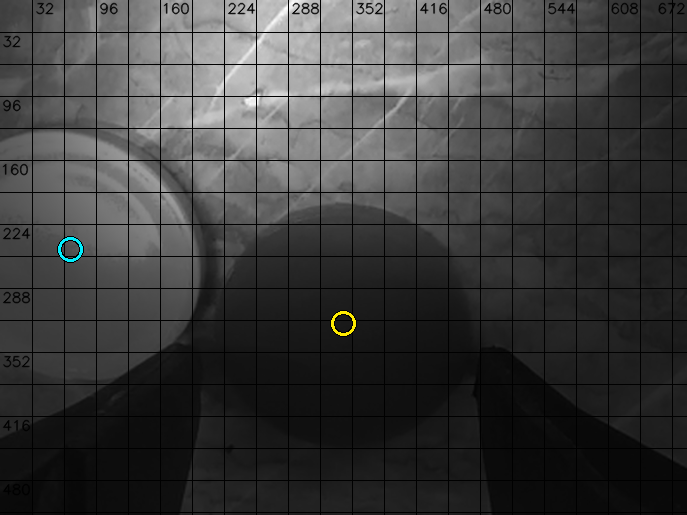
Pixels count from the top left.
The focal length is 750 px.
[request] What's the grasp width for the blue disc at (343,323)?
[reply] 5.0 cm
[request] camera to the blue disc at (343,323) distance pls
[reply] 14.4 cm
